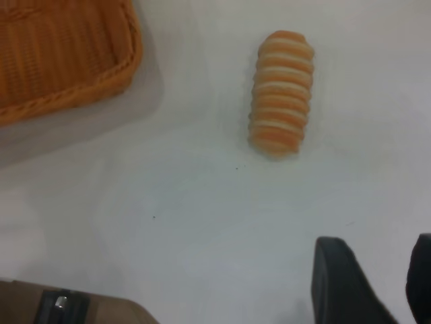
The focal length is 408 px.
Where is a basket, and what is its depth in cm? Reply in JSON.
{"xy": [60, 53], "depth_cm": 49.8}
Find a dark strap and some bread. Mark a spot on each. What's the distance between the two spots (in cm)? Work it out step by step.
Dark strap: pixel (67, 305), depth ≈ 41.7 cm
Bread: pixel (281, 93), depth ≈ 42.8 cm
Gap across the image ≈ 30.8 cm
Depth gap = 42.8 − 41.7 = 1.1 cm
Straight-line distance = √(gap across the image² + depth gap²) = √(30.8² + 1.1²) = 30.8 cm
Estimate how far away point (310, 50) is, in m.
0.46
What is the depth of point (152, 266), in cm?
42.4
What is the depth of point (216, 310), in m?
0.41
